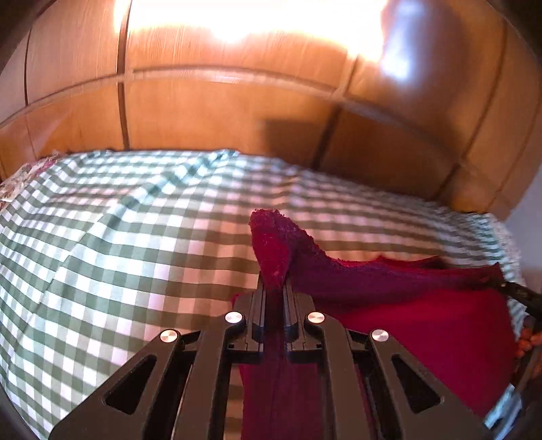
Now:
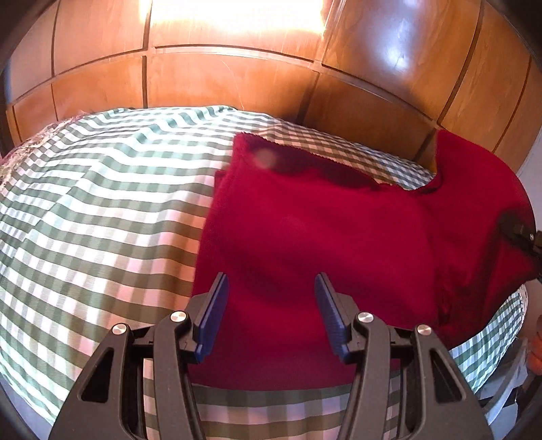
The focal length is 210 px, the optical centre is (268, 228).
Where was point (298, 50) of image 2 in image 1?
[317, 74]
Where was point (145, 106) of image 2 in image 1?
[125, 145]
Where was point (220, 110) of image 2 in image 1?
[218, 157]
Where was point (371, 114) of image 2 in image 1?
[398, 153]
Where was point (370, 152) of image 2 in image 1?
[400, 206]
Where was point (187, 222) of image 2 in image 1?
hidden
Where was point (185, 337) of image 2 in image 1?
on the gripper
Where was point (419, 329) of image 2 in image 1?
on the gripper
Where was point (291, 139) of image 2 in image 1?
[316, 206]
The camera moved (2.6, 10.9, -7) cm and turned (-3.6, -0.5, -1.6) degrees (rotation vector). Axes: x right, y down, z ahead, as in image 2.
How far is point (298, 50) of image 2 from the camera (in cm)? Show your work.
In image 1: (317, 74)
Lens distortion: too large to triangulate
Depth ≈ 31.5 cm
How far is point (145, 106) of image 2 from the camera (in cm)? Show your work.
In image 1: (125, 145)
Lens distortion: too large to triangulate
Depth ≈ 39.3 cm
